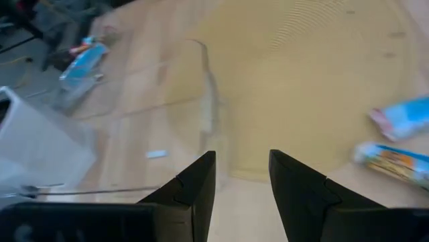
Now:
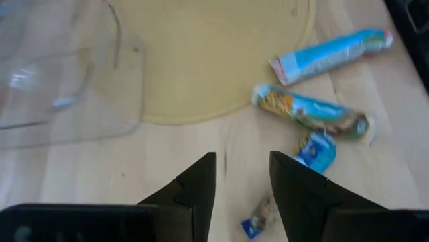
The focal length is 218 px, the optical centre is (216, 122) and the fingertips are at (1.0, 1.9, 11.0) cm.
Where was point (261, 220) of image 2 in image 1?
out of view
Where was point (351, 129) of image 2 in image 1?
out of view
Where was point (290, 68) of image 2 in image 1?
[399, 121]
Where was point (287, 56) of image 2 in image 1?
[392, 108]
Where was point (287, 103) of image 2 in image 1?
[406, 165]
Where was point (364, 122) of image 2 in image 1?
out of view
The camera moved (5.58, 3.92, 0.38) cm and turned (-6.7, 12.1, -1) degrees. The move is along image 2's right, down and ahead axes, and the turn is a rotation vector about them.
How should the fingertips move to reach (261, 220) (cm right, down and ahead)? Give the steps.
In image 1: out of view, so can't triangulate
Estimated depth ≈ 20.0 cm
Right of the camera = (x - centre x) × depth / focal length = (261 - 216) × 20.0 / 218 = 4.1 cm
Down from the camera = (y - centre y) × depth / focal length = (220 - 122) × 20.0 / 218 = 9.0 cm
From the fingertips = (right, down, depth) - fingertips = (4.1, 9.0, 20.0) - (1.0, 1.9, 11.0) = (3.1, 7.1, 9.0) cm
Between the fingers? no
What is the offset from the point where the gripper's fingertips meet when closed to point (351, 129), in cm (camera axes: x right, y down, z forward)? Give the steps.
In image 1: out of view, so can't triangulate
Estimated depth ≈ 22.3 cm
Right of the camera ≈ 14.0 cm
Down from the camera ≈ 0.7 cm
From the fingertips = (right, down, depth) - fingertips = (14.0, 0.7, 22.3) - (1.0, 1.9, 11.0) = (13.0, -1.2, 11.3) cm
Between the fingers? no
